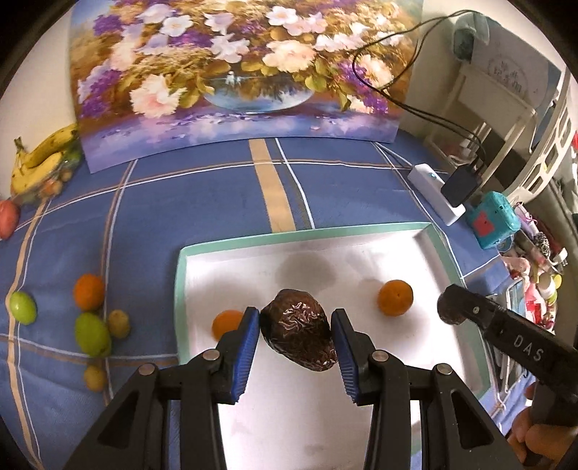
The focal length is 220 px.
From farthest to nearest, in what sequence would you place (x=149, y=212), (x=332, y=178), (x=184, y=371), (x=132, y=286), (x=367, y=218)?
1. (x=332, y=178)
2. (x=367, y=218)
3. (x=149, y=212)
4. (x=132, y=286)
5. (x=184, y=371)

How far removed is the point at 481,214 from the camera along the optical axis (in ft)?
0.927

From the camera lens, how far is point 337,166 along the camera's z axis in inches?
12.23

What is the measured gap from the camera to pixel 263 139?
32.3cm

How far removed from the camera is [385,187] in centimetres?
30.9

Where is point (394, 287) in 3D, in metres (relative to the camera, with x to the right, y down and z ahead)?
(0.096, 0.032, 0.191)

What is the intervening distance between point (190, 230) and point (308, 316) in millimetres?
167

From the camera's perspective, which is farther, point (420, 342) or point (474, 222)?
point (474, 222)

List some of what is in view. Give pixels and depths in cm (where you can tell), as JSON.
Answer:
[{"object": "orange fruit", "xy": [88, 291]}, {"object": "green fruit", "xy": [22, 307]}, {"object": "white tray", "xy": [337, 265], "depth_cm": 22.5}, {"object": "blue cloth", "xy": [202, 202], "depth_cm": 23.6}, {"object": "dark wrinkled avocado", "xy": [298, 339], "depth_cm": 10.7}]

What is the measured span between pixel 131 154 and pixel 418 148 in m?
0.588

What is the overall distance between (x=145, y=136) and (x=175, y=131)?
0.050 metres

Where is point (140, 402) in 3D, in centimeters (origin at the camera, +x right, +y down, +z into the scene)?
(-4.7, 4.6, 4.5)

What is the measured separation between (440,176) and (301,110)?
12.55 inches

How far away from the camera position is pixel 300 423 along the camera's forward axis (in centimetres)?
14.4

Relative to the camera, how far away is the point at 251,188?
0.255 meters

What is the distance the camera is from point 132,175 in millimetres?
249

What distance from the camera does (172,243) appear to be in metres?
0.207

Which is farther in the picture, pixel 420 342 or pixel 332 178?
pixel 332 178
